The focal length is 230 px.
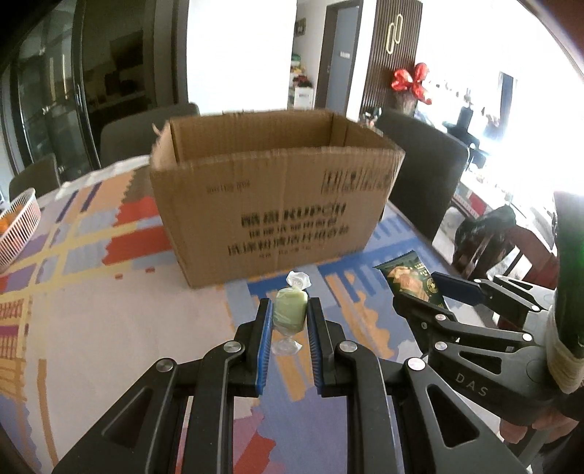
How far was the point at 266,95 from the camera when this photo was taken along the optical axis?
1121 millimetres

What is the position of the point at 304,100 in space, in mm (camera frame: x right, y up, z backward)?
(231, 2299, -2943)

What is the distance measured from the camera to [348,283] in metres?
0.26

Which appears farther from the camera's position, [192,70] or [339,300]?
[192,70]

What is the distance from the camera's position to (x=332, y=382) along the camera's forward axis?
0.209 ft

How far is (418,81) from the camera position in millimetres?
1747

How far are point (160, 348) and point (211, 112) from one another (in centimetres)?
131.4

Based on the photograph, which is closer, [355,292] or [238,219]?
[238,219]

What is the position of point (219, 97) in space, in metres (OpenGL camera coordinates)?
(-0.404, 0.869, -1.036)

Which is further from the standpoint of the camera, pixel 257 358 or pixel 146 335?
pixel 146 335

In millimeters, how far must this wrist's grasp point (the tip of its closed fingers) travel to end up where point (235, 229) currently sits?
93

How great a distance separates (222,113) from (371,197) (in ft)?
0.67

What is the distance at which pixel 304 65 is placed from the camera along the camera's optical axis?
9.311ft

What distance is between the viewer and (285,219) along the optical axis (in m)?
0.20

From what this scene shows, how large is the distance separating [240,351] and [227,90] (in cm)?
137.9

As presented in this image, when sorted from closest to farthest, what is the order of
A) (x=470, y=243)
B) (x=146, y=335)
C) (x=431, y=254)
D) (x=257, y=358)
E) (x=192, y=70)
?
(x=257, y=358) → (x=146, y=335) → (x=431, y=254) → (x=470, y=243) → (x=192, y=70)

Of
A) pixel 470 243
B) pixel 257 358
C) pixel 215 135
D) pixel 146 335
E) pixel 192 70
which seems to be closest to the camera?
pixel 257 358

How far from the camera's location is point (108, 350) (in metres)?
0.17

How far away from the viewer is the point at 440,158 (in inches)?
21.12

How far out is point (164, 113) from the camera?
54.2 centimetres

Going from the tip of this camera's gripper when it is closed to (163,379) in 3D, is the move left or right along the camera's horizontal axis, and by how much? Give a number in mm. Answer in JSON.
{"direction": "left", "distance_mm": 41}

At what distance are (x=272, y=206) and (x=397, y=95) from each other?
9.068 feet

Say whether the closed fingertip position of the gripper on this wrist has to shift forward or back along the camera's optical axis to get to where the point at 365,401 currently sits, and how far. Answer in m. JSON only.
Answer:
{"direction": "back", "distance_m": 0.082}

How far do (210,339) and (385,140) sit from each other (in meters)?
0.28

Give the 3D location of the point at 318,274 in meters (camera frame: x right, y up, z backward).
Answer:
(0.036, -0.031, -0.270)

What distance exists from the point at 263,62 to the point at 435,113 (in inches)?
119.18

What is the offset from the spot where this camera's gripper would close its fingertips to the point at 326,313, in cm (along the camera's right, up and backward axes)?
(4.1, -3.6, -10.3)
